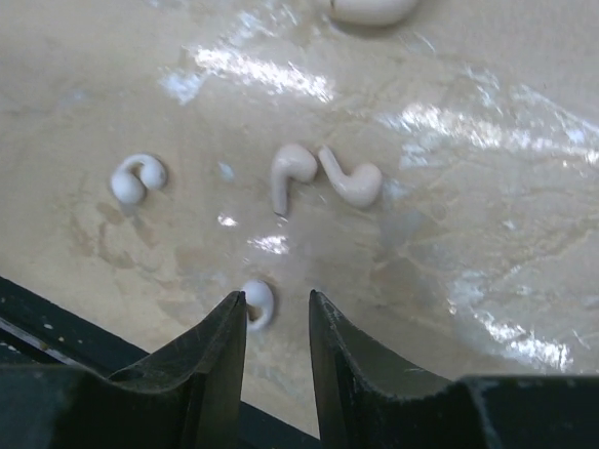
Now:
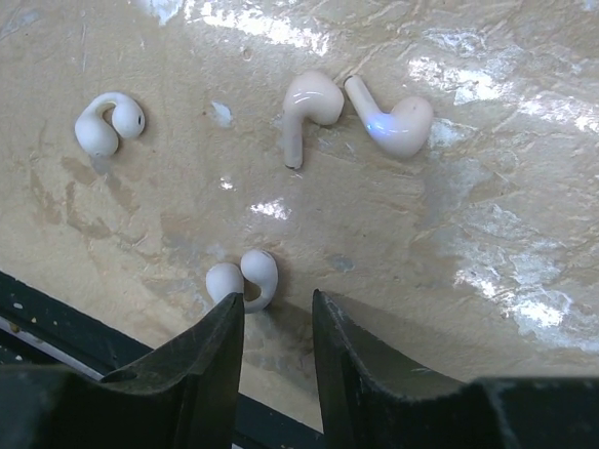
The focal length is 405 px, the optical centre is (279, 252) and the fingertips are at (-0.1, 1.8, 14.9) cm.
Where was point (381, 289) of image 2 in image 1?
[349, 309]
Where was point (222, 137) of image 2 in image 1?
[225, 190]
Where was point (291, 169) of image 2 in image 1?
[279, 215]
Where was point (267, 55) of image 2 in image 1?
[261, 130]
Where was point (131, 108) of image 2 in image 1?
[156, 166]
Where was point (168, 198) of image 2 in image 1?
[182, 236]
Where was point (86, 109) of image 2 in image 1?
[120, 166]
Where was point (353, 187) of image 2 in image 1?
[326, 228]
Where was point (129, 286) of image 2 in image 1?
[147, 308]
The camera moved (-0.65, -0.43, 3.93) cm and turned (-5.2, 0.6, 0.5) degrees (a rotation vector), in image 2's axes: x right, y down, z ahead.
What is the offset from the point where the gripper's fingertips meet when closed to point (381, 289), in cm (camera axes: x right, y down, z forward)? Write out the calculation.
In image 1: (349, 309)
Lens distortion: small
With the camera's turn undone = (349, 309) rotated by (5.2, -0.6, -0.5) degrees = (344, 271)
Parallax in x = 344 - 381 = -37 px
Pixels from centre = 344 - 279 = 65 px
Depth = (focal length · move right - pixels from centre · move ahead) / parallax = (405 · (-0.65) - 65 · 3.93) / (-37) = (-263.25 - 255.45) / (-37) = -518.7 / (-37) = 14.0 cm
Right of the camera = (x - centre x) · depth / focal length = (381 - 279) · 14.0 / 405 = 3.5 cm
Down from the camera = (y - centre y) · depth / focal length = (289 - 252) · 14.0 / 405 = 1.3 cm
From the fingertips = (right, down, depth) - fingertips = (3.5, 1.3, 14.0) - (-0.1, 1.8, 14.9) = (3.6, -0.5, -0.9) cm
Would the fingertips close on that exact spot? maybe
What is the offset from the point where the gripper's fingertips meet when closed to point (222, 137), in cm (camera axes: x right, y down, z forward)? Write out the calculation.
In image 1: (225, 190)
Lens distortion: small
With the camera's turn undone = (225, 190) rotated by (5.2, -0.6, -0.5) degrees = (219, 152)
Parallax in y = 152 - 137 = 15 px
Pixels from centre = 152 - 252 = -100 px
Depth = (focal length · move down - pixels from centre · move ahead) / parallax = (405 · (-0.43) - (-100) · 3.93) / 15 = (-174.15 - (-393)) / 15 = 218.85 / 15 = 14.6 cm
Right of the camera = (x - centre x) · depth / focal length = (222 - 279) · 14.6 / 405 = -2.1 cm
Down from the camera = (y - centre y) · depth / focal length = (137 - 252) · 14.6 / 405 = -4.1 cm
From the fingertips = (right, down, depth) - fingertips = (-2.1, -4.1, 14.6) - (-0.1, 1.8, 14.9) = (-2.0, -5.9, -0.3) cm
Would the fingertips close on that exact spot? no
